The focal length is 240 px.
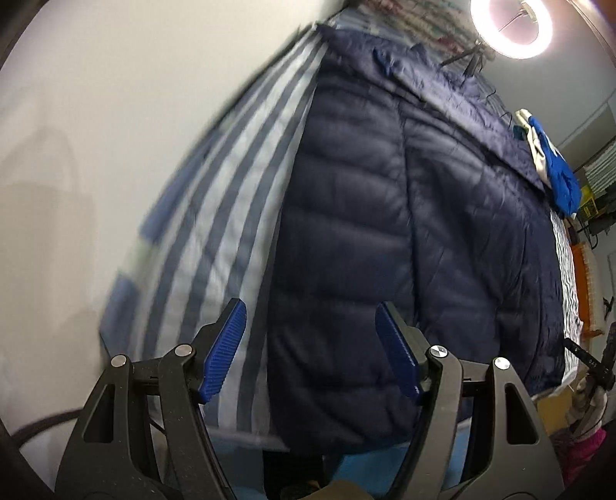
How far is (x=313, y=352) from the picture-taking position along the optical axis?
128 millimetres

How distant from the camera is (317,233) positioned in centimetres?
15.7

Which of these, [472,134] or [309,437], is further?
[472,134]

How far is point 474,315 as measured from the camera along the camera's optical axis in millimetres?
165

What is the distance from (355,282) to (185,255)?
0.113 meters

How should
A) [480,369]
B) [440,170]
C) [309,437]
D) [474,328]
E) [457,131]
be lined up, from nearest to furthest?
[480,369], [309,437], [474,328], [440,170], [457,131]

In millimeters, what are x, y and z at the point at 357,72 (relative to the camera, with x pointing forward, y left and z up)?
(243, -64, 230)

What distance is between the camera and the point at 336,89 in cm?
22.4

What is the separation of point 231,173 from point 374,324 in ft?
0.476

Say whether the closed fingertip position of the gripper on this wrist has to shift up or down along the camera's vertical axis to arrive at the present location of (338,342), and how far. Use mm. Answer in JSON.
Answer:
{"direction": "down", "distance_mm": 24}

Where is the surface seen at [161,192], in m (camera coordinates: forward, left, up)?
(0.156, 0.116, 0.042)

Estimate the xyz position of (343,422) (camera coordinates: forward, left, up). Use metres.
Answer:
(0.115, -0.021, -0.110)

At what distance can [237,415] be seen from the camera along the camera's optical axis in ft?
0.373

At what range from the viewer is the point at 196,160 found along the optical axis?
0.165 m

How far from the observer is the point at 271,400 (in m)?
0.117

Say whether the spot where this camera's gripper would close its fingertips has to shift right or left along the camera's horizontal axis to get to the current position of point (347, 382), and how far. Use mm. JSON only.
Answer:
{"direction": "right", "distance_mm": 24}

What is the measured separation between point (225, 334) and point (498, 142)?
21.78 inches

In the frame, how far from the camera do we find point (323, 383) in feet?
0.401

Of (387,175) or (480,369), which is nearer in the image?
(480,369)

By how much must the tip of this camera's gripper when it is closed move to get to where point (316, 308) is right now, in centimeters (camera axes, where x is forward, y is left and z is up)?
(0.9, -0.5, -0.3)

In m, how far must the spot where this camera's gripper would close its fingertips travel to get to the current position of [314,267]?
0.028

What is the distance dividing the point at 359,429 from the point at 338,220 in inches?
5.73

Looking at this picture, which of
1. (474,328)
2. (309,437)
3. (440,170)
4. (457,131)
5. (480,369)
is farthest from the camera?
(457,131)

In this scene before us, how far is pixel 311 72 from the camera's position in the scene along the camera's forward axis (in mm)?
238

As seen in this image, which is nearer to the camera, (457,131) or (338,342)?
(338,342)

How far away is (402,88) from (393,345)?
0.338 meters

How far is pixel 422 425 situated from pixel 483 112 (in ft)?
2.120
